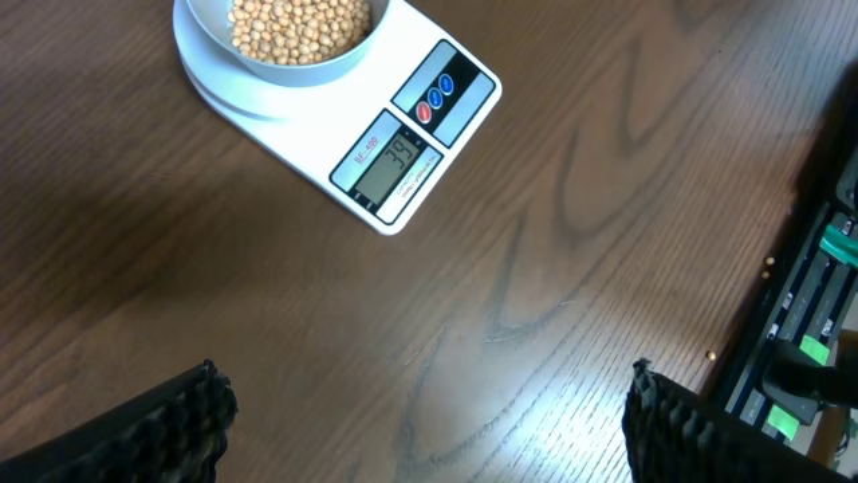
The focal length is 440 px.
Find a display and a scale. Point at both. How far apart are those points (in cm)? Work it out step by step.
Display: at (397, 156), depth ~ 31.3 cm
Scale: at (370, 132), depth ~ 30.9 cm
Difference in the image plane ~ 2.5 cm
Depth difference = 31.3 - 30.9 = 0.4 cm
Distance = sqrt(difference in the image plane**2 + depth difference**2) = sqrt(2.5**2 + 0.4**2) = 2.5 cm
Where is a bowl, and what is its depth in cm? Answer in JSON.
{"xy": [314, 74], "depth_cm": 26.2}
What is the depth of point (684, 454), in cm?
8.0
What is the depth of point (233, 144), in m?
0.314
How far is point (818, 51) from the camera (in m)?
0.413
